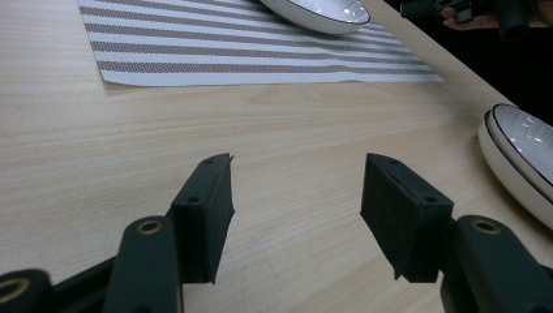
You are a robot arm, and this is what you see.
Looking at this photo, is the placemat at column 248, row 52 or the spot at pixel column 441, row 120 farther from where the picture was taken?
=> The spot at pixel column 441, row 120.
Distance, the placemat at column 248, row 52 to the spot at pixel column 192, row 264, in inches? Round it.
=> ~9 inches.
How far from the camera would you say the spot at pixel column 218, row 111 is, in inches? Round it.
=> ~7 inches.
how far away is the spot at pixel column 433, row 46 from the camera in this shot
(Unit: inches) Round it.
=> ~21 inches.
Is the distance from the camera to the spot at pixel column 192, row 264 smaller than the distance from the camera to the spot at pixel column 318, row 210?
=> Yes.
